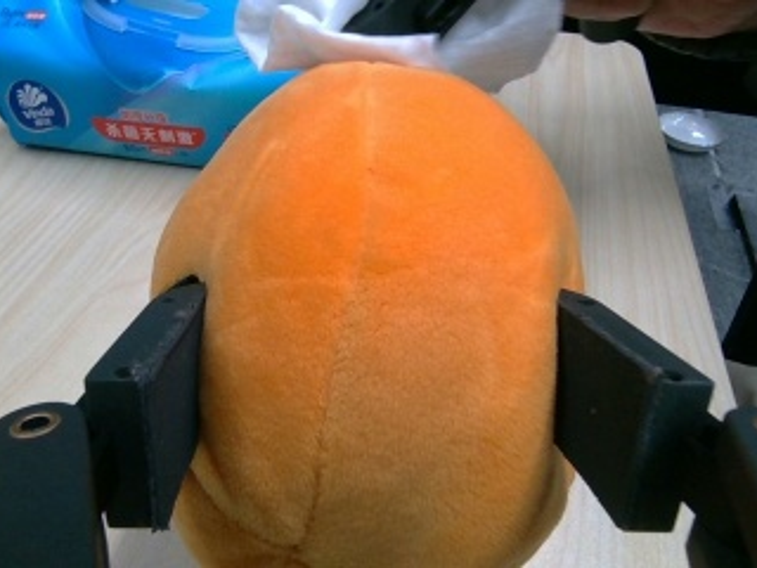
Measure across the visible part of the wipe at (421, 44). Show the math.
Real size ≈ 8.7 cm
Endpoints: (242, 44), (550, 44)
Apparent size = 550 − 242 = 308 px
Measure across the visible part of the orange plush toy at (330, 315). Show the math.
Real size ≈ 5.7 cm
Endpoints: (206, 315), (554, 315)
Apparent size = 554 − 206 = 348 px
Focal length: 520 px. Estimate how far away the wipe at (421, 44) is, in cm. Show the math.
Distance from the camera = focal length × real size / apparent size = 520 × 8.7 / 308 = 14.7 cm
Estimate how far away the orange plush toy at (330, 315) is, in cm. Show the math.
Distance from the camera = focal length × real size / apparent size = 520 × 5.7 / 348 = 8.5 cm
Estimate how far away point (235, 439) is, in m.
0.078
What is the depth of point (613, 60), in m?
0.364
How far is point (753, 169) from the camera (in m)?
1.337
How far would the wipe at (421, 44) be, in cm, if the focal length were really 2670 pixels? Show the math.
Distance from the camera = focal length × real size / apparent size = 2670 × 8.7 / 308 = 75.4 cm
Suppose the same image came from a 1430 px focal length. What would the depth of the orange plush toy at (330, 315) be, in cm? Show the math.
Distance from the camera = focal length × real size / apparent size = 1430 × 5.7 / 348 = 23.4 cm
